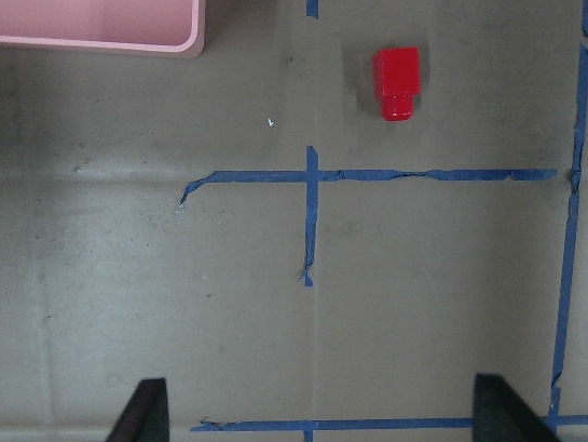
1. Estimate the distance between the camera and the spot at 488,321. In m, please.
0.481
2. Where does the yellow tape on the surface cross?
The tape is blue, and it crosses near the middle.
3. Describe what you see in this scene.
A grey surface is marked with strips of blue tape, some of them crossing near the middle. A small red block sits towards the upper right, and part of a pink container shows in the top left corner. Two dark gripper fingers poke in at the bottom edge.
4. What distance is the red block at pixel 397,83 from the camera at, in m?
0.405
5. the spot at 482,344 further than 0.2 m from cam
yes
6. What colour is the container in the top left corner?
The container is pink.
